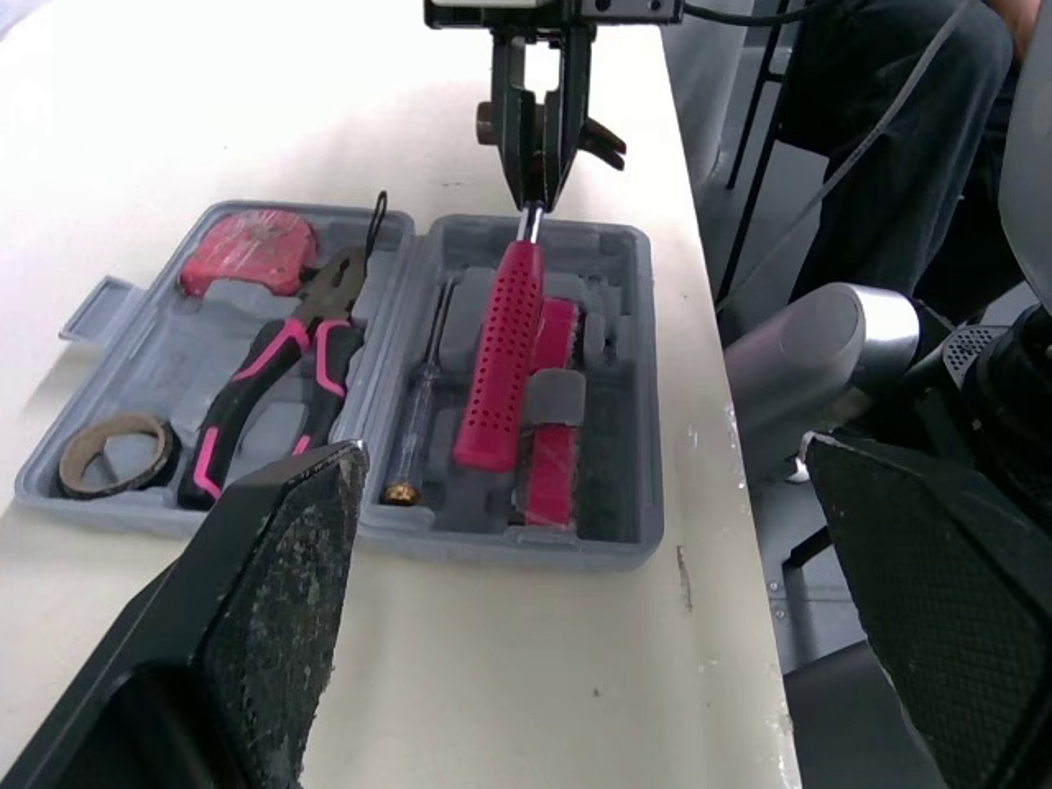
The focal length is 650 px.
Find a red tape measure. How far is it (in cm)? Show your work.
Position in the image: (249, 250)
Edge pixels: (192, 254), (315, 252)
Size in pixels = √((315 - 192)² + (254 - 252)²) = 123 px
Actual size ≈ 6.3 cm
Distance from the camera = focal length · actual size / size in pixels = 650 · 6.3 / 123 = 33.3 cm
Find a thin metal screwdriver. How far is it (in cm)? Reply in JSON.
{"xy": [423, 372], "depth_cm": 27.7}
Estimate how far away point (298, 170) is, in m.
0.402
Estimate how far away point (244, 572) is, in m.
0.062
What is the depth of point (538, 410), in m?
0.256
